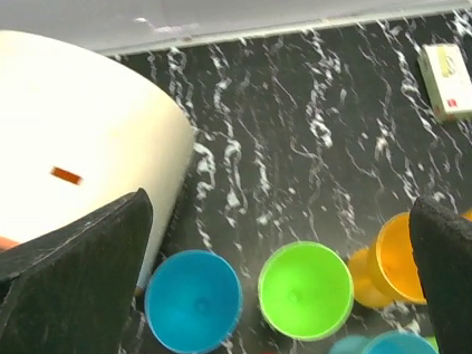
<question>Would moving the green cup at [305, 279] a bit to the left, as the camera sees it, bring it sideways closer to the blue cup at [193, 296]?</question>
<answer>Yes.</answer>
<question>Viewed from the camera, which direction does the green cup at [305, 279] move if it trades places with the blue cup at [193, 296]: left or right?</question>
<answer>Left.</answer>
